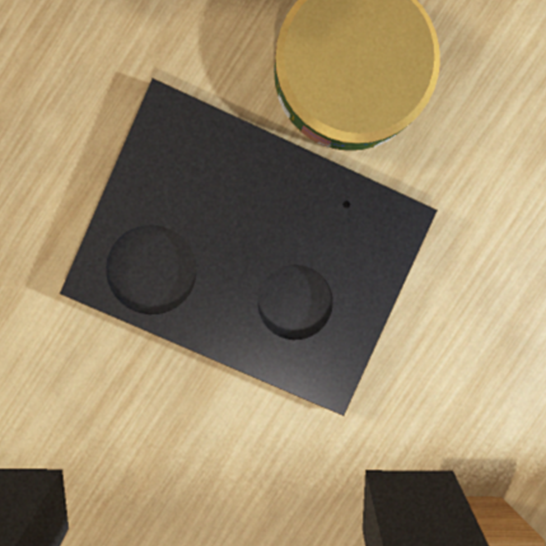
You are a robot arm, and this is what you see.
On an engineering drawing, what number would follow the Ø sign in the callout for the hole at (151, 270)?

1.9 inches.

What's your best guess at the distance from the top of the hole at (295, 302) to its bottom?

0.4 inches.

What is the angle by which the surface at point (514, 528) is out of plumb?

0 deg.

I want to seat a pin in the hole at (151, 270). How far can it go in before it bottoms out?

0.3 inches.

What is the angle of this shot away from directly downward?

3 deg.

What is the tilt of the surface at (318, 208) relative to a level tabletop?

0 deg.

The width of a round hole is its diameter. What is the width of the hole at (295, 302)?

1.6 inches.

